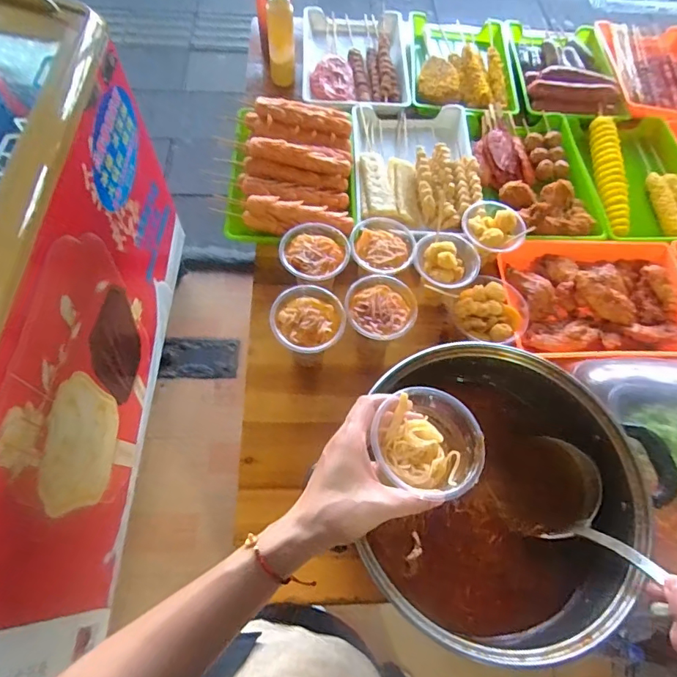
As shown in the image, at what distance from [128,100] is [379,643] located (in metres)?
1.450

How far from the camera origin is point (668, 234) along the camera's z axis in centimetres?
83.4

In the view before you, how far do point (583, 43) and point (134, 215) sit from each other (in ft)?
3.707

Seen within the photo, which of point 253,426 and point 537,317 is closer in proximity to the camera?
point 253,426

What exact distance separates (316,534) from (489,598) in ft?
0.877

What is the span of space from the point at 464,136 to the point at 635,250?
1.197 ft

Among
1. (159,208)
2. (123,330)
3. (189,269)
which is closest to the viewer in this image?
(123,330)

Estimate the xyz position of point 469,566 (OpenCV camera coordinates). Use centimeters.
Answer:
(14.2, 24.7, 50.6)

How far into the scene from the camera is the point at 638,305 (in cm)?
74.6

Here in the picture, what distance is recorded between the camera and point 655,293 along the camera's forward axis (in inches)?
29.93

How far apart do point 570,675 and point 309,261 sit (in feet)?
4.340

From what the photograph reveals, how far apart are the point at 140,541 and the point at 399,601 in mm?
1043

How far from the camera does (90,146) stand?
0.915 m

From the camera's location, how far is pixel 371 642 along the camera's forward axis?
118.9 cm

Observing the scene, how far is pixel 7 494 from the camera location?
0.726 meters

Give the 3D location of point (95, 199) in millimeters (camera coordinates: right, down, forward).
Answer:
(-503, -288, 968)

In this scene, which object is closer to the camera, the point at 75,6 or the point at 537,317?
the point at 537,317

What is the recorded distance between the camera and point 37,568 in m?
0.871

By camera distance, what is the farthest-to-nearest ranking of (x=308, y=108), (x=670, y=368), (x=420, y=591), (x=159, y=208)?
1. (x=159, y=208)
2. (x=308, y=108)
3. (x=670, y=368)
4. (x=420, y=591)

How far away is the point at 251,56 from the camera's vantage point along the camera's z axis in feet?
3.370

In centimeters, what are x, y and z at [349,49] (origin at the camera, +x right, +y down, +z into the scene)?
(2.4, -63.6, 102.0)

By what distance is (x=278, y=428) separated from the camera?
2.142ft

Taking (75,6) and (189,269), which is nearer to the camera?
(75,6)
